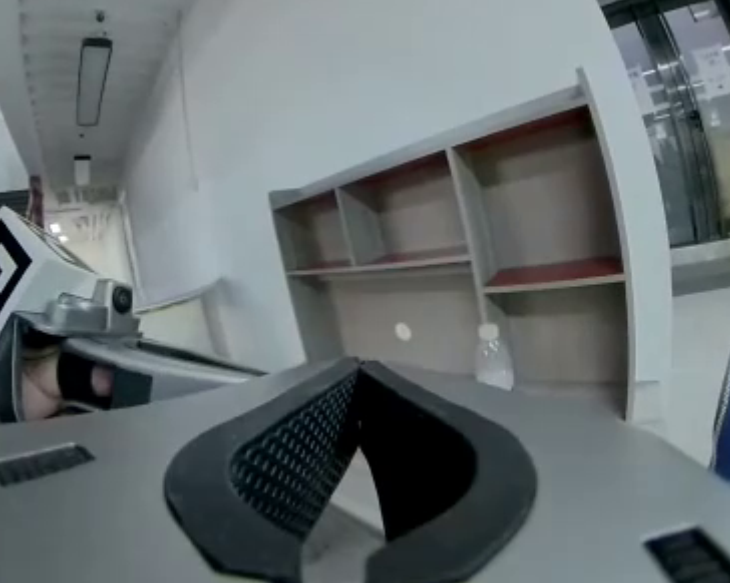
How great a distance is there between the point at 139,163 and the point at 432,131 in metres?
3.23

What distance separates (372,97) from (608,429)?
35.19 inches

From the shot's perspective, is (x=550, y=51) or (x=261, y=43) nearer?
(x=550, y=51)

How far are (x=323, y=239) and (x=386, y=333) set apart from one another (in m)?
0.35

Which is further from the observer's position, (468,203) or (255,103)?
(255,103)

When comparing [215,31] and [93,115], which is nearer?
[215,31]

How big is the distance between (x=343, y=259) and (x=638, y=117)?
814 millimetres

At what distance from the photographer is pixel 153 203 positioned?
90.69 inches

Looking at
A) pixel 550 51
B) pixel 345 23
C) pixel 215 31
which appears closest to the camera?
pixel 550 51

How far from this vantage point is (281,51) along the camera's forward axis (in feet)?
2.71

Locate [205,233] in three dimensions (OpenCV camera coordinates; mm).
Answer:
(-917, -300, 1600)

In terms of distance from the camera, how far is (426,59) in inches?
21.89

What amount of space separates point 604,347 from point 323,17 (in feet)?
3.77

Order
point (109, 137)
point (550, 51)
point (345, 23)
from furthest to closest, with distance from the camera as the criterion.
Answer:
point (109, 137) > point (345, 23) > point (550, 51)

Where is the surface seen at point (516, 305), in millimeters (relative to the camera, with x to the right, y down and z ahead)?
(327, 41, 634)

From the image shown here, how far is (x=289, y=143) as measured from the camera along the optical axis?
0.93 meters

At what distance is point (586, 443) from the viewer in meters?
0.45

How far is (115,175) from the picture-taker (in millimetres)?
3328

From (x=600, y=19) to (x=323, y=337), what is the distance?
1115 millimetres

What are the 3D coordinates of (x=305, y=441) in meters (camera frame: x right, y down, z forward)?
(-0.017, 0.046, 0.091)

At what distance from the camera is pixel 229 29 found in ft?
3.25

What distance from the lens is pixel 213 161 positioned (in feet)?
4.38

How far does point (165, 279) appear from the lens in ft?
8.18
